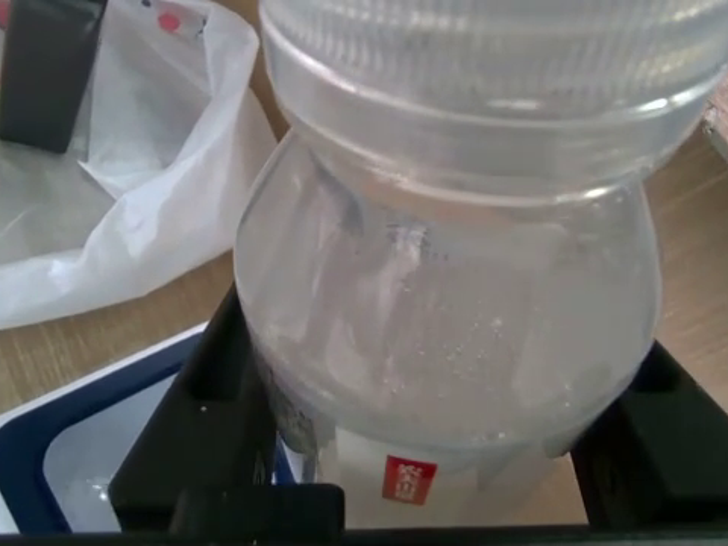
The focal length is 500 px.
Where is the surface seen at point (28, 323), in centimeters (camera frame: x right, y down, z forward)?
(-15.5, 2.4, 22.7)

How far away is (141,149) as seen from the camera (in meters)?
0.318

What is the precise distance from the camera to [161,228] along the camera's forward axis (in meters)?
0.254

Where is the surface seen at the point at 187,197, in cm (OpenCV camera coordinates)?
(-9.3, -3.9, 25.9)

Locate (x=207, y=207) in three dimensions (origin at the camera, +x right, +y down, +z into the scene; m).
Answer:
(-0.088, -0.037, 0.277)

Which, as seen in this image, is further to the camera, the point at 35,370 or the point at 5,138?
the point at 5,138

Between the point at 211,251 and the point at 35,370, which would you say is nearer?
the point at 35,370

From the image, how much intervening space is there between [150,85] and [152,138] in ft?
0.128

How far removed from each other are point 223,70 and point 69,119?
0.097 meters

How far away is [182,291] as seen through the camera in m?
0.278

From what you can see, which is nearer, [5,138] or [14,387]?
[14,387]

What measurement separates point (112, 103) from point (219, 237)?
0.385 ft

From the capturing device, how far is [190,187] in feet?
0.848

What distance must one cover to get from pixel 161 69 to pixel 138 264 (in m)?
0.158

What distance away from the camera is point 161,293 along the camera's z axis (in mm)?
271

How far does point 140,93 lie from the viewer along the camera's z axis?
326 millimetres

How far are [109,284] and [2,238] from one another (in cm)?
7.2

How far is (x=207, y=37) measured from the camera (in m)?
0.319

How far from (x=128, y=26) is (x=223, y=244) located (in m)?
0.166

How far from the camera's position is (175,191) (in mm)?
250

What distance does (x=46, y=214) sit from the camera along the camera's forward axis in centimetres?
28.1
